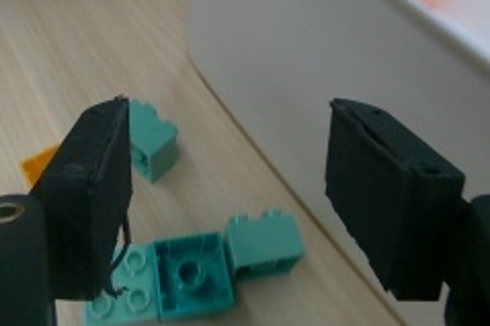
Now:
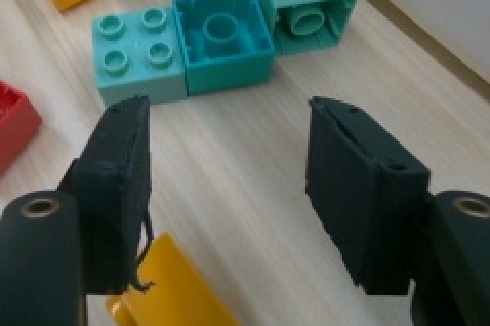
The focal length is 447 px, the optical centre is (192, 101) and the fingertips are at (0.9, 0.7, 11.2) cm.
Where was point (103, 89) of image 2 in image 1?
out of view
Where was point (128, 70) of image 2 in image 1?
[111, 314]
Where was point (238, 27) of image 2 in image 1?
[205, 272]
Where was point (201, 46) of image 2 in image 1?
[174, 284]
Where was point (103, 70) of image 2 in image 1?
[90, 315]
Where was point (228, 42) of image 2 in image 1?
[195, 287]
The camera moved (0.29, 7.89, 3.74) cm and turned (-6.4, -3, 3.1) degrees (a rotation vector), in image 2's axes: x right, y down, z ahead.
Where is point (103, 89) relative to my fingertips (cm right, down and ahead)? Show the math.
Match in image 1: out of view, so can't triangulate
Estimated depth: about 15.7 cm
Right of the camera = (x - centre x) * depth / focal length = (103 - 192) * 15.7 / 447 = -3.1 cm
Down from the camera = (y - centre y) * depth / focal length = (89 - 101) * 15.7 / 447 = -0.4 cm
Offset = (right, down, depth) - fingertips = (-3.1, -0.4, 15.7) - (0.9, 0.7, 11.2) = (-4.0, -1.1, 4.5) cm
Between the fingers? no
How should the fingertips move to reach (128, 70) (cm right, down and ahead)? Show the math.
Match in image 1: (111, 314)
Lens distortion: small
Corrected for the turn = (111, 314) rotated by (6.4, 3, -3.1) degrees = (148, 258)
Shift in y = 258 - 70 = 188 px
Pixels from centre = 258 - 101 = 157 px
Depth = (focal length * move down - pixels from centre * move ahead) / shift = (447 * 7.89 - 157 * 3.74) / 188 = (3526.83 - 587.18) / 188 = 2939.65 / 188 = 15.6 cm
Right of the camera = (x - centre x) * depth / focal length = (128 - 192) * 15.6 / 447 = -2.2 cm
Down from the camera = (y - centre y) * depth / focal length = (70 - 101) * 15.6 / 447 = -1.1 cm
Offset = (right, down, depth) - fingertips = (-2.2, -1.1, 15.6) - (0.9, 0.7, 11.2) = (-3.1, -1.8, 4.4) cm
Between the fingers? no
